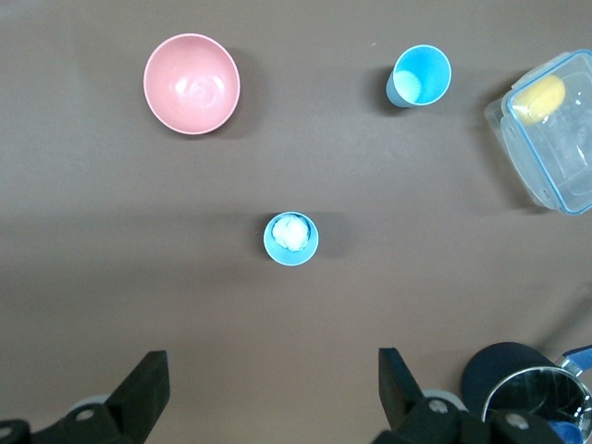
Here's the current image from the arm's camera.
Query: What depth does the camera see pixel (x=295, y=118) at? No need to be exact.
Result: about 55 centimeters
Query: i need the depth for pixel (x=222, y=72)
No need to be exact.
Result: about 52 centimeters
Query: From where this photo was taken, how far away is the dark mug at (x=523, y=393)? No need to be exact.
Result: about 57 centimeters
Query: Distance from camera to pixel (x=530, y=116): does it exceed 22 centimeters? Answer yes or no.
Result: yes
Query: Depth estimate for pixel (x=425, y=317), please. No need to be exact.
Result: about 60 centimeters
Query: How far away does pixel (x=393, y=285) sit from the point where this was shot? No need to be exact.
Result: about 59 centimeters
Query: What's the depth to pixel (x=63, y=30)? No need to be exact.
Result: about 53 centimeters
